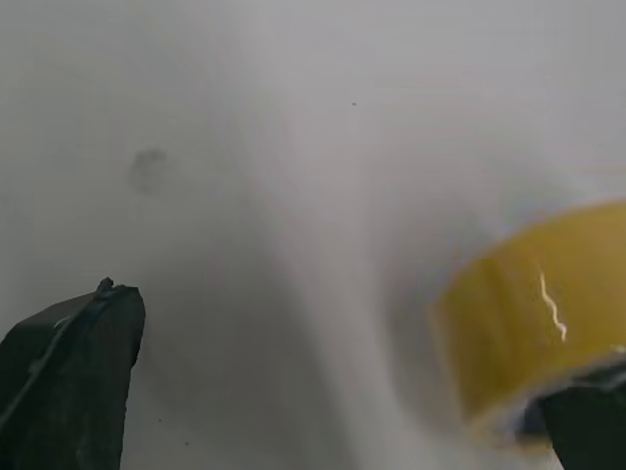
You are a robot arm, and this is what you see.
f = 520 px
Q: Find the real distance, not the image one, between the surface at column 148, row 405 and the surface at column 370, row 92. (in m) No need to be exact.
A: about 0.07 m
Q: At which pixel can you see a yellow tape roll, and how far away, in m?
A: column 583, row 305, 0.07 m
